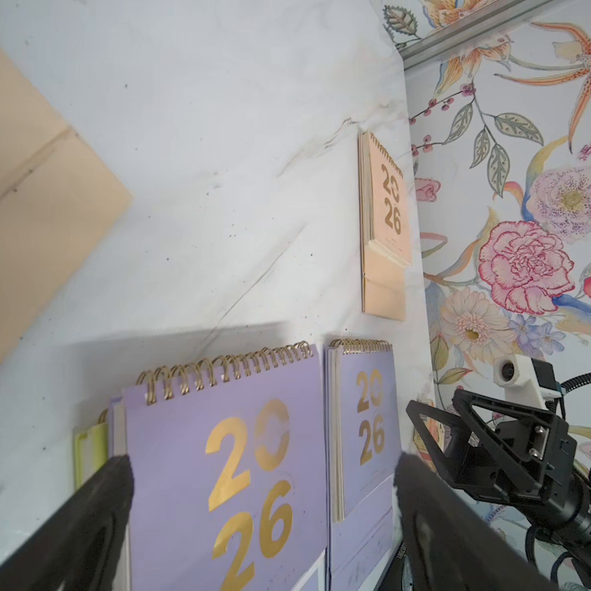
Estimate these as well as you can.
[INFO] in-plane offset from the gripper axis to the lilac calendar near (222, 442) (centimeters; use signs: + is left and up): [+2.1, -4.5]
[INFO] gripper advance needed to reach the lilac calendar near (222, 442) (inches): 1.9
